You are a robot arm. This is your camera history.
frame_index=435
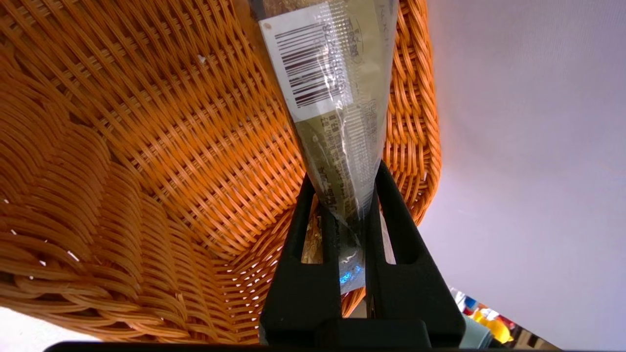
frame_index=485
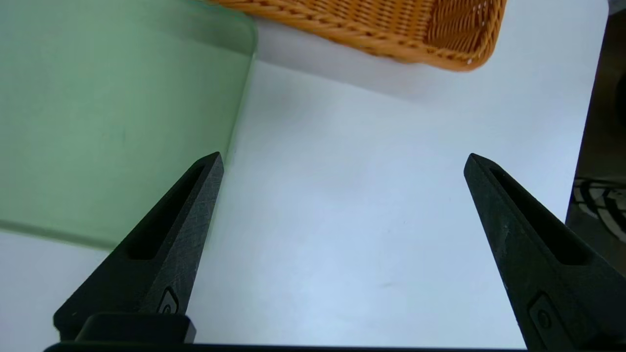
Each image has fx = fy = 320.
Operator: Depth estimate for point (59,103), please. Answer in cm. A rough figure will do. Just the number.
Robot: 31
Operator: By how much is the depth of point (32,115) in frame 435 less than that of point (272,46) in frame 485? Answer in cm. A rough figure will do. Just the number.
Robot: 23
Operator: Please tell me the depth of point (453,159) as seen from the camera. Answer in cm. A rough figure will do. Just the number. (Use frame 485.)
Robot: 37
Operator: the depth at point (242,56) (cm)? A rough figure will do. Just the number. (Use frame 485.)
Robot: 34
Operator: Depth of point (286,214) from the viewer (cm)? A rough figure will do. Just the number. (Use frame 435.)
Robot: 24
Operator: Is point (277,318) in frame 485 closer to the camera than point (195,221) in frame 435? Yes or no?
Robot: no
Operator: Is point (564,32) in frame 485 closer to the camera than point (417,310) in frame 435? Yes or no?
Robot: no
